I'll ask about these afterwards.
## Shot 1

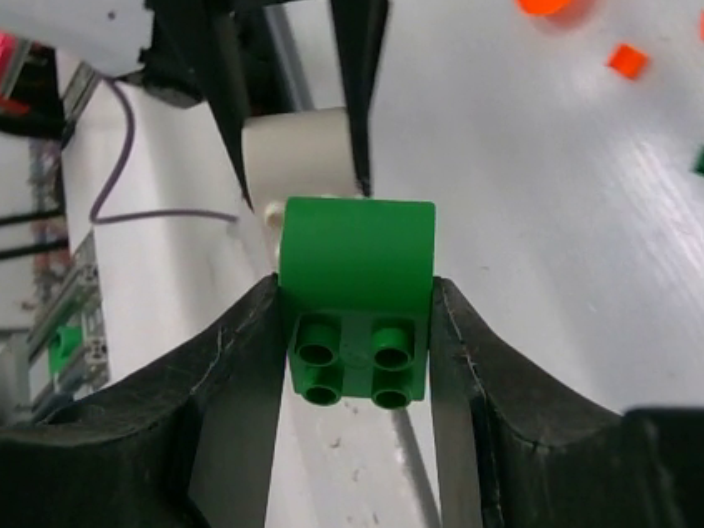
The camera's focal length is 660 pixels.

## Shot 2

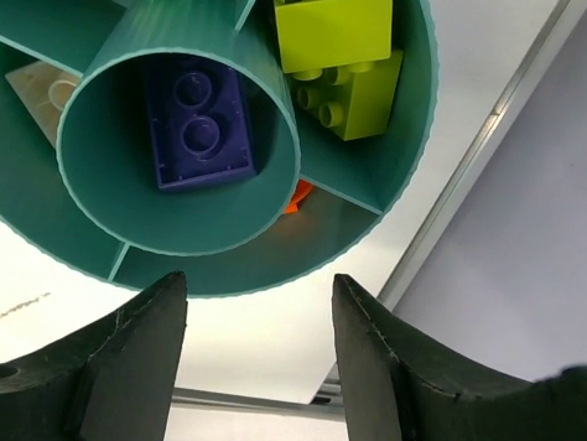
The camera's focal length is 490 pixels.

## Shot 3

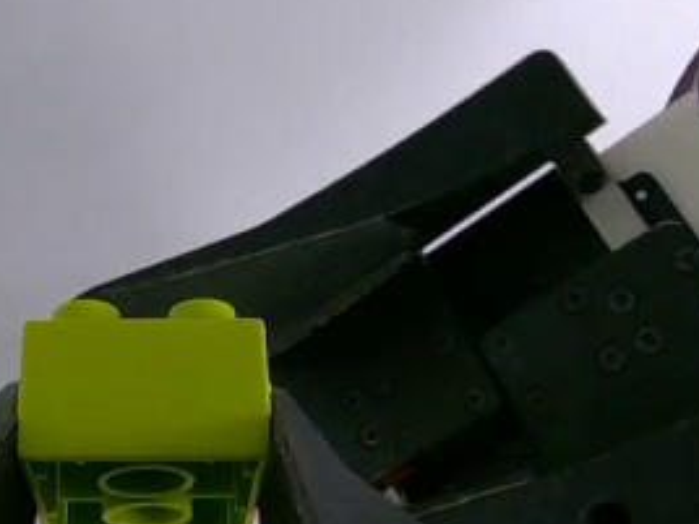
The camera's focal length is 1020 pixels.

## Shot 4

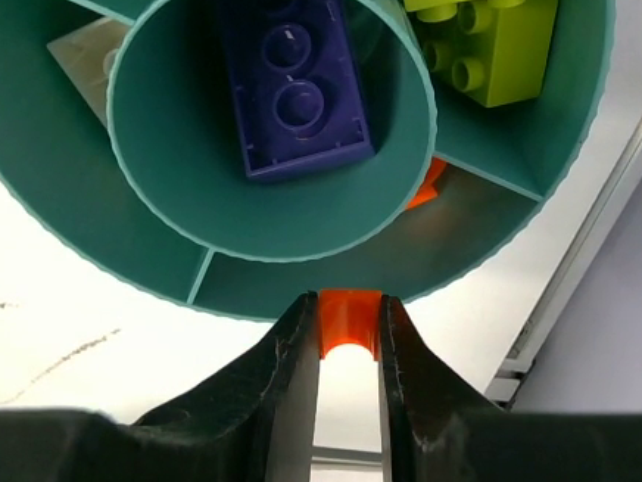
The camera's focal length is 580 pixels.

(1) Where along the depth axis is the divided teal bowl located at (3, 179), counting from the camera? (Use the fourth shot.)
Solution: 6 in, roughly.
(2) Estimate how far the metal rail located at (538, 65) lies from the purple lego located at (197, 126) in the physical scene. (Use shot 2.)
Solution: Best guess: 8 in.
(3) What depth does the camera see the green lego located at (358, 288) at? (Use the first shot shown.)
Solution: 5 in, roughly.
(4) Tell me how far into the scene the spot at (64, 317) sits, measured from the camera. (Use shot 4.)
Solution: Around 12 in.
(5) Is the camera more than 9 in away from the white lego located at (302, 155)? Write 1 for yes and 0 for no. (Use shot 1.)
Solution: 0
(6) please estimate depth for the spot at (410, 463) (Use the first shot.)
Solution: Its depth is about 19 in.
